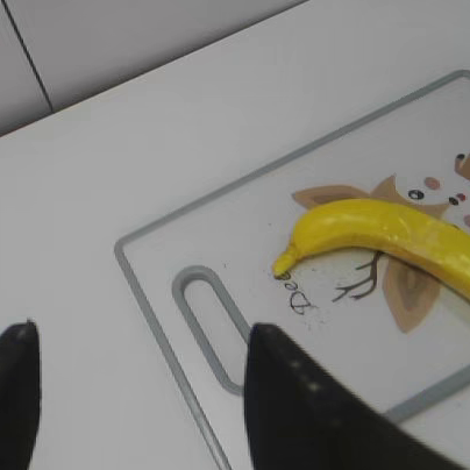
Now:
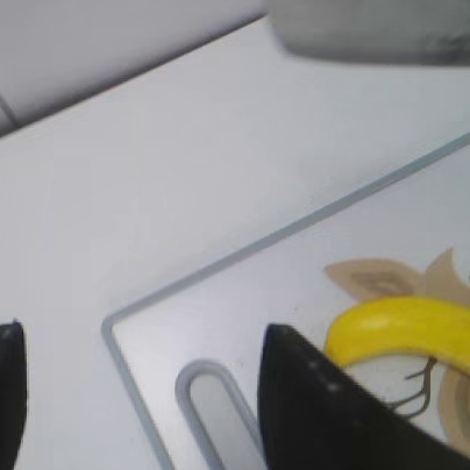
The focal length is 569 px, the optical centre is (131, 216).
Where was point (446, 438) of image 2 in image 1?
[390, 311]
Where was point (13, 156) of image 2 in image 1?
[47, 134]
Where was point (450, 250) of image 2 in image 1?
[393, 176]
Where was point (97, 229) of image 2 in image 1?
[112, 180]
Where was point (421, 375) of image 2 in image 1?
[369, 265]
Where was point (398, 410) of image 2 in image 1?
[350, 290]
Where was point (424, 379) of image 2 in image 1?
[371, 269]
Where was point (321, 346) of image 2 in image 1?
[289, 249]
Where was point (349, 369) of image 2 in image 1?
[310, 263]
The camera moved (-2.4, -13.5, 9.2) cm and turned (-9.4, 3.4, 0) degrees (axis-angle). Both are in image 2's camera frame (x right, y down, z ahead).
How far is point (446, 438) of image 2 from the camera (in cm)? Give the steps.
Same point in image 1: (390, 311)
Lens distortion: small
Corrected for the turn = (390, 311) rotated by (9.4, -3.4, 0) degrees = (347, 216)
Disparity in y = 216 - 438 = -222 px
Pixels from centre = 216 - 216 = 0 px
Depth = (focal length * move down - pixels from centre * move ahead) / disparity = (569 * (-13.5) - 0 * 9.2) / (-222) = (-7681.5 - 0) / (-222) = -7681.5 / (-222) = 34.6 cm
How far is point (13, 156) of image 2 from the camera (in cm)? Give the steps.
Same point in image 1: (47, 134)
Lens distortion: small
Corrected for the turn = (47, 134) rotated by (9.4, -3.4, 0) degrees = (8, 34)
Disparity in y = 34 - 156 = -122 px
Pixels from centre = 34 - 216 = -182 px
Depth = (focal length * move down - pixels from centre * move ahead) / disparity = (569 * (-13.5) - (-182) * 9.2) / (-122) = (-7681.5 - (-1674.4)) / (-122) = -6007.1 / (-122) = 49.2 cm
